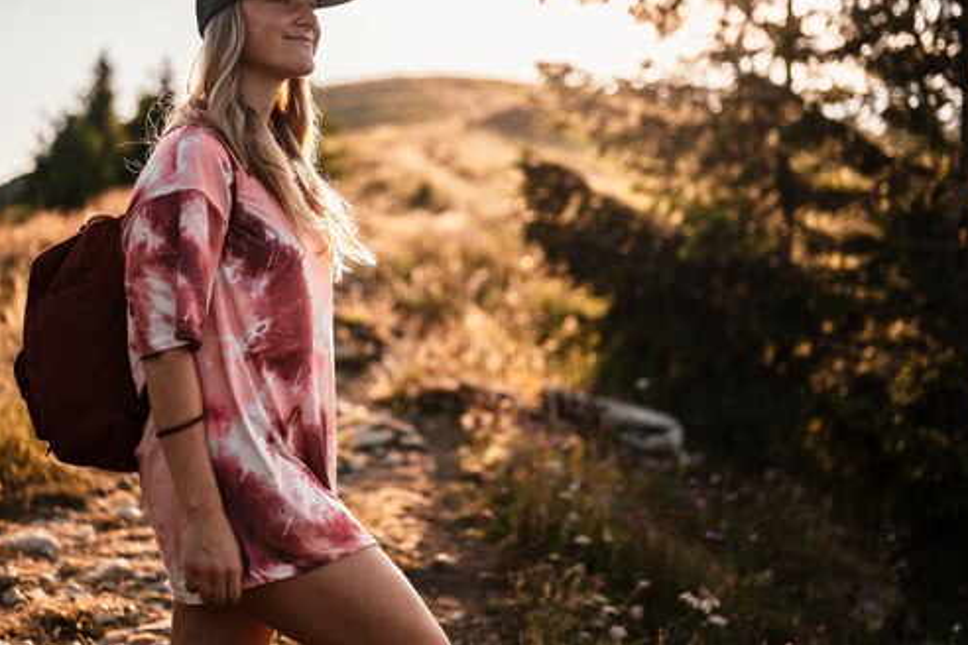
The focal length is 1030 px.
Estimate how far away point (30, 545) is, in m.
4.99
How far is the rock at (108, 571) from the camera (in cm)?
493.8
